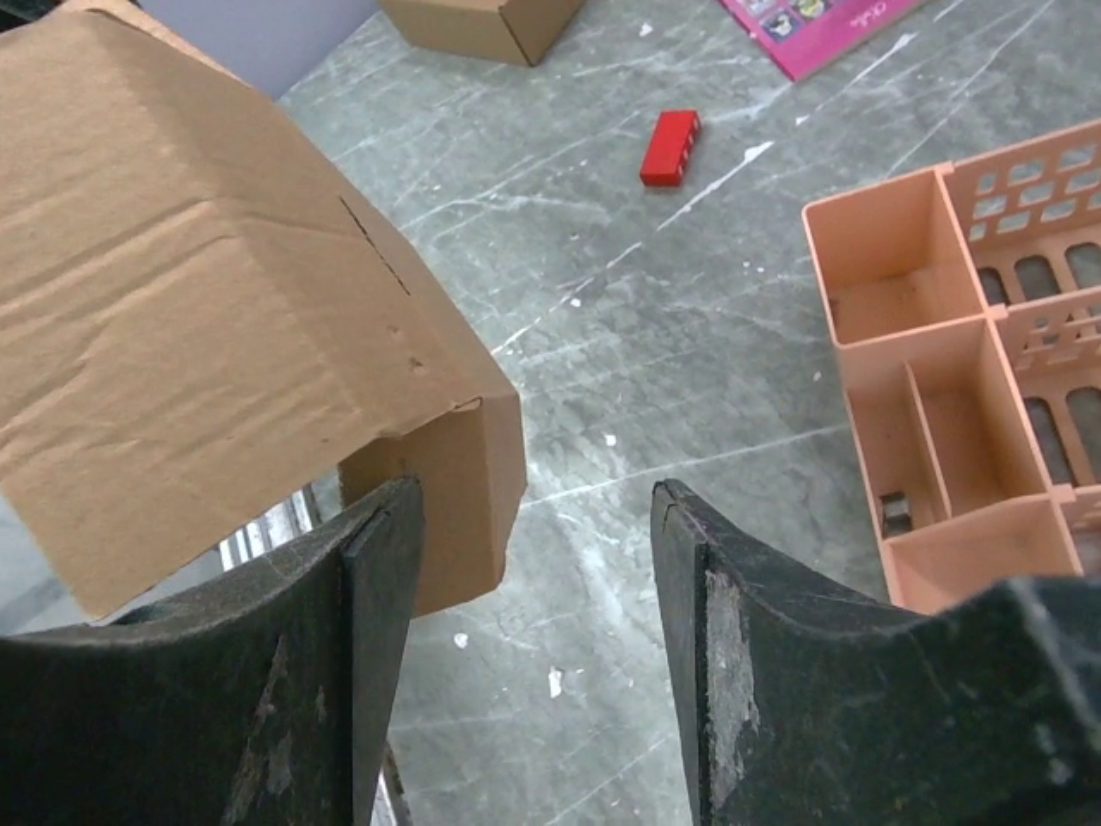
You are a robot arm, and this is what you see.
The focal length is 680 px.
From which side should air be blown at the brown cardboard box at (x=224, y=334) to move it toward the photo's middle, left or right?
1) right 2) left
2
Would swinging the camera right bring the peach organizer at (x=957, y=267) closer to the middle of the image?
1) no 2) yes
2
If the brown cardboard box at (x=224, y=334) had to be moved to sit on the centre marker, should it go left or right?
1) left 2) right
2
